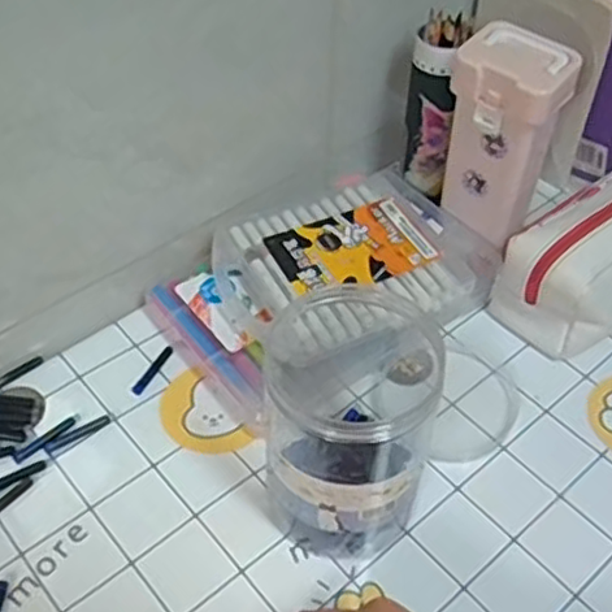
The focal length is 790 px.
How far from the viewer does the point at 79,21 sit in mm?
468

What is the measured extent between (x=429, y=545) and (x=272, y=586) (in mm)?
105

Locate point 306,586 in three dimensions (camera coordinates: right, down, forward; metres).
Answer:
(0.000, 0.174, 0.495)

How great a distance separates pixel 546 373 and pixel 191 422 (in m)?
0.275

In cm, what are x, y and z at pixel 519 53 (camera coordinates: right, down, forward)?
(15.9, -18.8, 58.6)

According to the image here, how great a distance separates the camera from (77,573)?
496 mm

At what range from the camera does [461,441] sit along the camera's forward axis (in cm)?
57.2

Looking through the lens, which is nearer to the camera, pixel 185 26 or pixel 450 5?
pixel 185 26

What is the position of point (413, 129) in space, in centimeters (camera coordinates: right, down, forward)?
(9.5, -15.5, 69.4)

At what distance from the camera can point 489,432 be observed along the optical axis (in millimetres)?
576

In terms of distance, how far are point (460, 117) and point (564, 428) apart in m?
0.255

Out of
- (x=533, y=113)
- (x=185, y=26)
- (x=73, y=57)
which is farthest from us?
(x=533, y=113)

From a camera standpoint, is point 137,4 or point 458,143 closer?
point 137,4

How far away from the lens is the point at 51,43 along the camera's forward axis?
46.2 cm

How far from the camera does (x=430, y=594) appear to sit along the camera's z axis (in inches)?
19.51

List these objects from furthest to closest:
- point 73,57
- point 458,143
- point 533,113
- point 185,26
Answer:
point 458,143 → point 533,113 → point 185,26 → point 73,57

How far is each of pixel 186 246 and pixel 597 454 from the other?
1.160 ft

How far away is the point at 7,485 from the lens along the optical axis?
1.743 feet

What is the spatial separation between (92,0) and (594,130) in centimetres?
45.3

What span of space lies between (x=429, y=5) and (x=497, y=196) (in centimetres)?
16.9

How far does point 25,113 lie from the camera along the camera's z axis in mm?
475

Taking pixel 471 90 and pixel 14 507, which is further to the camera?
pixel 471 90

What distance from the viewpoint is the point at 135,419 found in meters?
0.573
